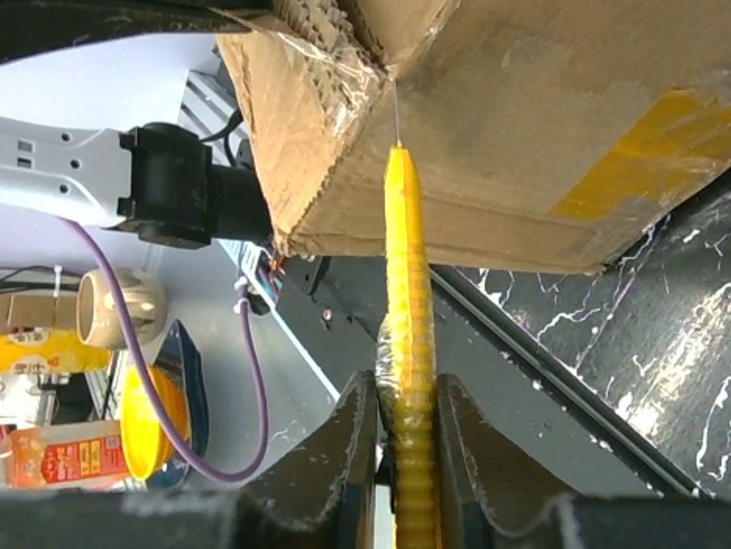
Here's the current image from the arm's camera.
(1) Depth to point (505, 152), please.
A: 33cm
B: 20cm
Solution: B
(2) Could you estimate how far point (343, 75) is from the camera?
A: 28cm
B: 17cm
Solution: B
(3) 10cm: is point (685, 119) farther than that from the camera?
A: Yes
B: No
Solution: A
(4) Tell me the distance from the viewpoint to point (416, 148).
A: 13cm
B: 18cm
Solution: B
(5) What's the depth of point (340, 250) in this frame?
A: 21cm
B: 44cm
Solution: A
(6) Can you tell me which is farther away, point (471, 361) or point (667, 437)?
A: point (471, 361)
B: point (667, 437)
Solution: A
